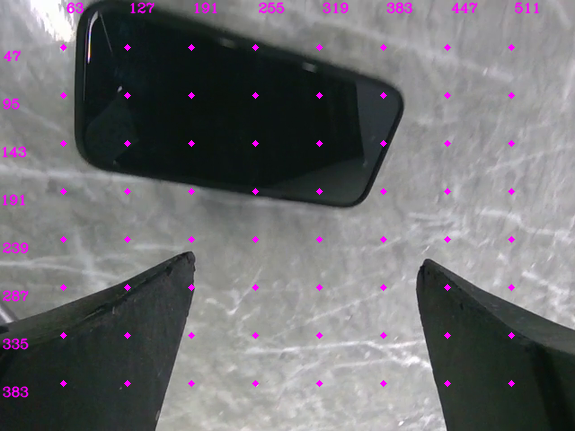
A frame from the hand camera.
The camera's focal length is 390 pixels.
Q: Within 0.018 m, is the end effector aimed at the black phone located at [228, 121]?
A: no
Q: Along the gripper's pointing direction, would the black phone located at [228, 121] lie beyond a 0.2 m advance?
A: no
